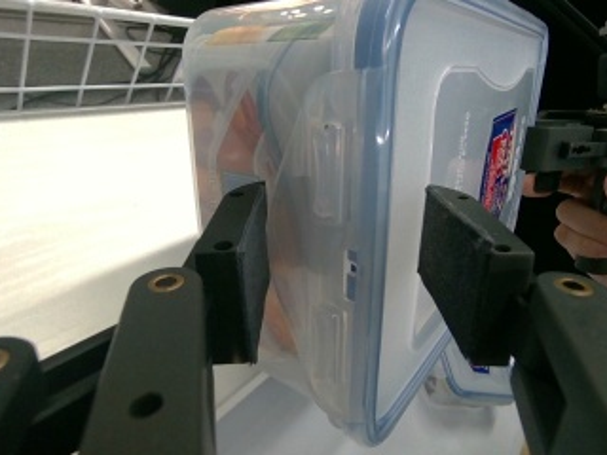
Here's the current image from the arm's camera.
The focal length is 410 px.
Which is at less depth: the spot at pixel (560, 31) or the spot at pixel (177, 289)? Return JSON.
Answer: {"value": "spot at pixel (177, 289)"}
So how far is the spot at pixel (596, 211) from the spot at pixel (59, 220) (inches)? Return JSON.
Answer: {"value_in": 16.5}
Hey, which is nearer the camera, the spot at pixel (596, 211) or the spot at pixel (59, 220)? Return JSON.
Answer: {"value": "spot at pixel (596, 211)"}
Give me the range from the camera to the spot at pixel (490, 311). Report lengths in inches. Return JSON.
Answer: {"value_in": 3.3}
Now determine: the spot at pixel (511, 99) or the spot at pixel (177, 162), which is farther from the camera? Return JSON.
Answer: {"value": "spot at pixel (177, 162)"}
